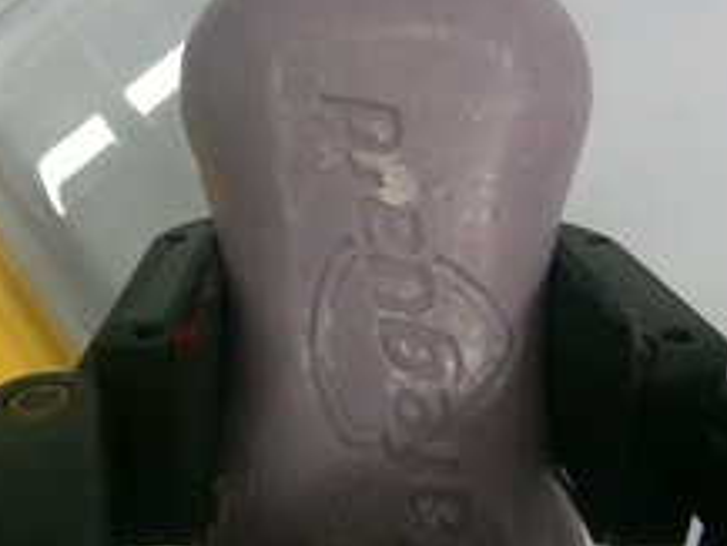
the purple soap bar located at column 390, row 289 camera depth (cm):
7.9
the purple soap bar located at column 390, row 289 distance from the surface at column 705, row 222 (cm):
15.0
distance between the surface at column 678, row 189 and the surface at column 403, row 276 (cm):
14.6
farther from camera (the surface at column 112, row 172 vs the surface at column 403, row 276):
surface at column 112, row 172
